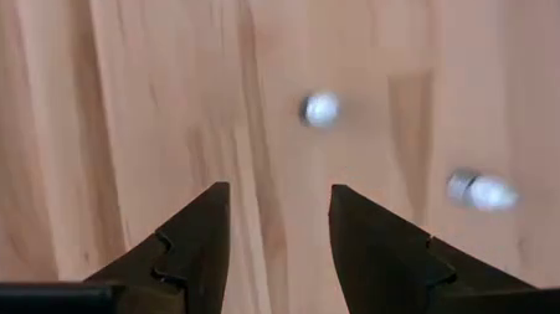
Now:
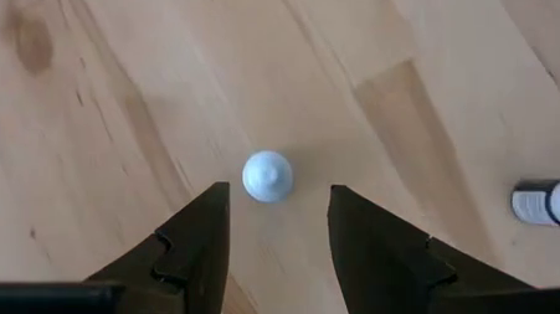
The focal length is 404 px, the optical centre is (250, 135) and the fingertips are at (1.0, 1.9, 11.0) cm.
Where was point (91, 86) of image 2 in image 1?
[222, 6]
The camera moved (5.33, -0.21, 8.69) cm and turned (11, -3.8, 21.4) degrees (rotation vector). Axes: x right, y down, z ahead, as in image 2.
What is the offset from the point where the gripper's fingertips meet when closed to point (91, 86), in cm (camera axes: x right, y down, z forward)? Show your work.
Same point in image 1: (222, 6)
Lens distortion: small
Without the rotation = (222, 6) rotated by (-11, 3.8, -21.4) degrees = (220, 99)
Disparity in x = 220 - 91 = 129 px
Pixels from centre = 220 - 250 = -30 px
Depth = (focal length × move right - pixels from centre × move ahead) / disparity = (404 × 5.33 - (-30) × 8.69) / 129 = (2153.32 - (-260.7)) / 129 = 2414.02 / 129 = 18.7 cm
Right of the camera = (x - centre x) × depth / focal length = (91 - 250) × 18.7 / 404 = -7.4 cm
Down from the camera = (y - centre y) × depth / focal length = (86 - 135) × 18.7 / 404 = -2.3 cm
From the fingertips = (right, down, depth) - fingertips = (-7.4, -2.3, 18.7) - (1.0, 1.9, 11.0) = (-8.4, -4.2, 7.7) cm
Is that point where the fingertips would close? no
